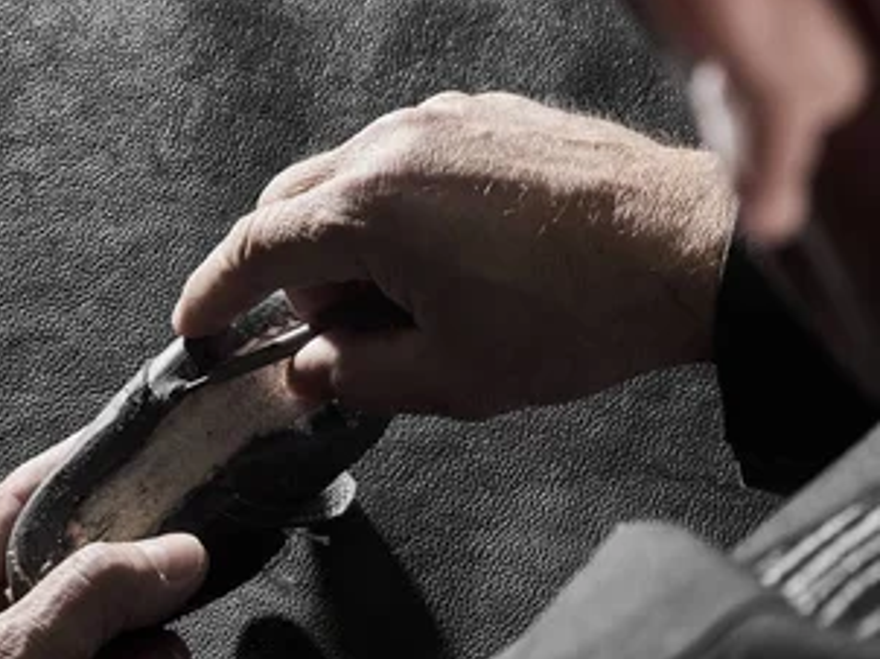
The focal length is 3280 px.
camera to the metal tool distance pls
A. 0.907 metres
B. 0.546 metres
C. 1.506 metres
A
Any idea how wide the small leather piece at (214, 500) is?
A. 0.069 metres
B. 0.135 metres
A
